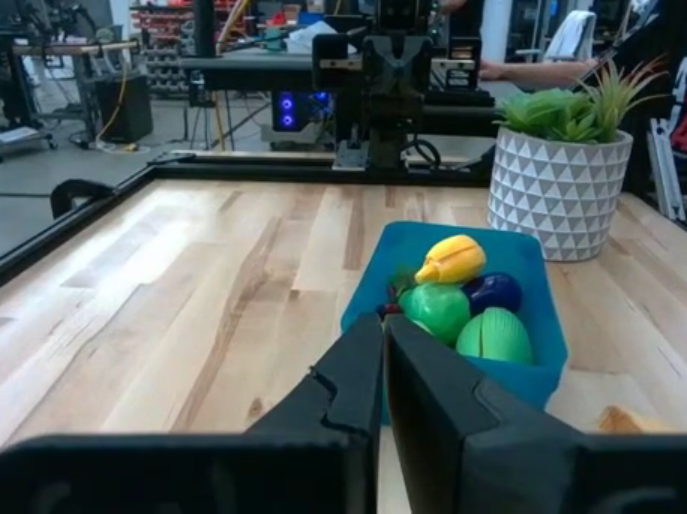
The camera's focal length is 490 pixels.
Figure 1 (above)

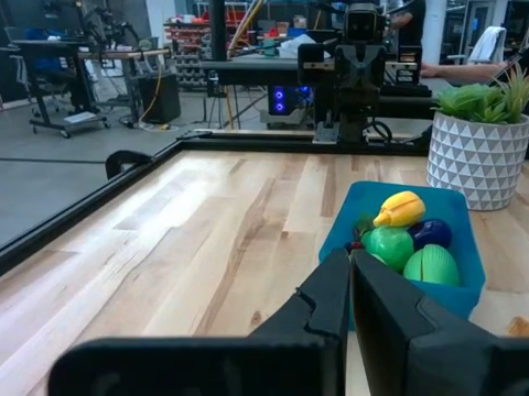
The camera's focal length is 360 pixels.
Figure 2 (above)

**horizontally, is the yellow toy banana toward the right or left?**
Right

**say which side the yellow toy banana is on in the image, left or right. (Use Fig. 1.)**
Right

